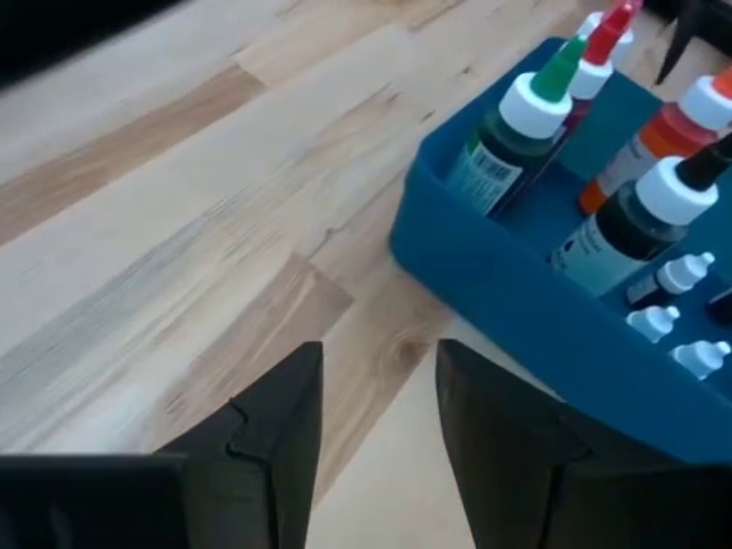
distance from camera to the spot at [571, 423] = 6.9 cm
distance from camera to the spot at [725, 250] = 35.2 cm
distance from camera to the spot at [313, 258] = 25.9 cm
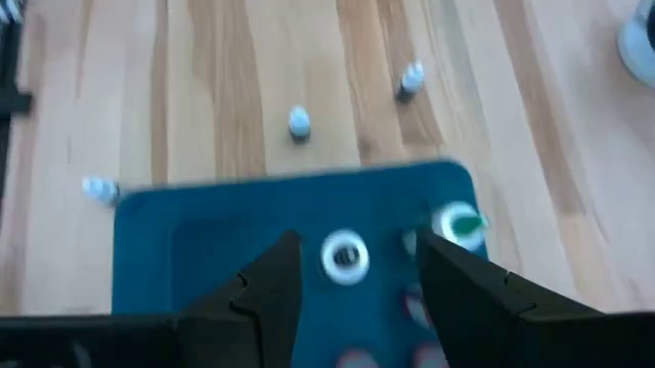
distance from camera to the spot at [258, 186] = 25.1 cm
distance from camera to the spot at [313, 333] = 27.3 cm
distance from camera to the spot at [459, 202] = 25.8 cm
